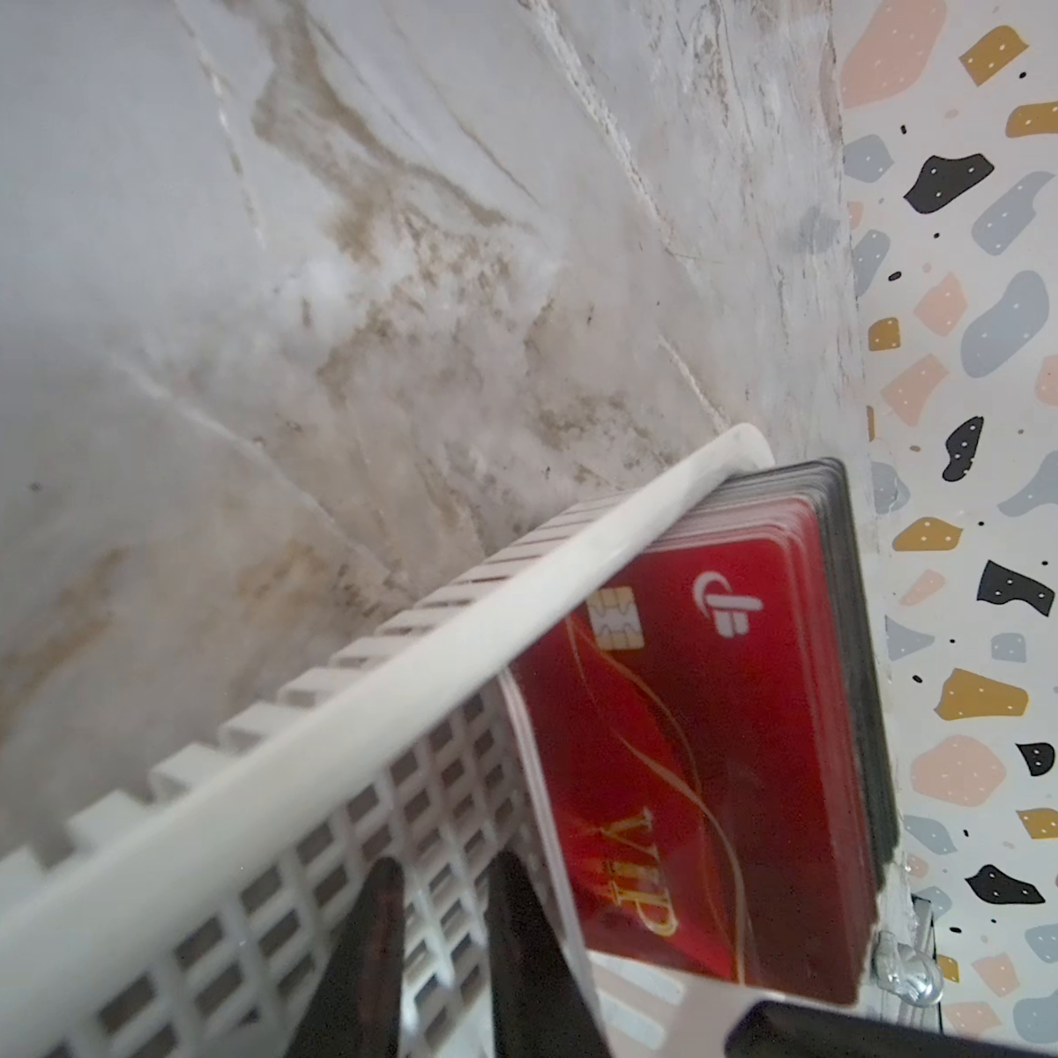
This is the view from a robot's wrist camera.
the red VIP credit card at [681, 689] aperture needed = 5.2cm
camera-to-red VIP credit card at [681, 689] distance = 9.8cm
